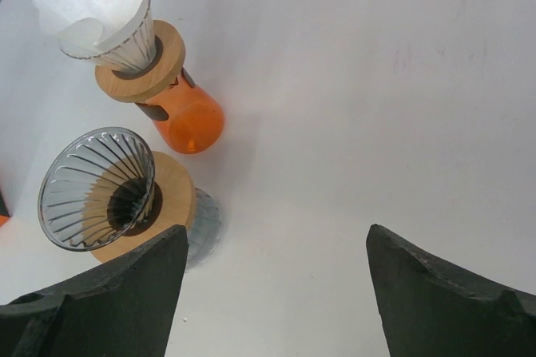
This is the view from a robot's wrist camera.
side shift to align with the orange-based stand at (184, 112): left 11.2 centimeters
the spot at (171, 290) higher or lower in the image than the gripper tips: lower
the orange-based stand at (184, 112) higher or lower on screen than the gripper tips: higher
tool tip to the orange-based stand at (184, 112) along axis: 24.9 centimeters
